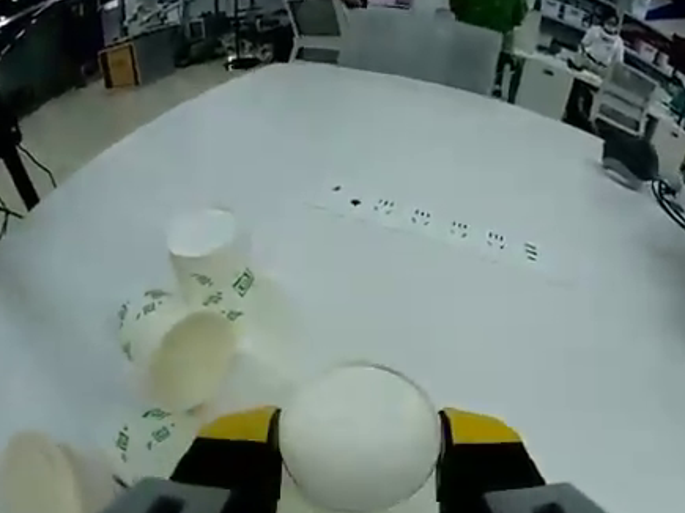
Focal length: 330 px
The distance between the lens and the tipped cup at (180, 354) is 18.1 centimeters.
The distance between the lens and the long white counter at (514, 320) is 26.4 centimeters.
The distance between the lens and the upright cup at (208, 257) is 20.0 centimeters.
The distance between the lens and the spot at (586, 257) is 32.4 centimeters.
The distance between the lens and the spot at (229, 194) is 38.8 centimeters.
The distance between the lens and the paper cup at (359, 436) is 8.7 centimeters.
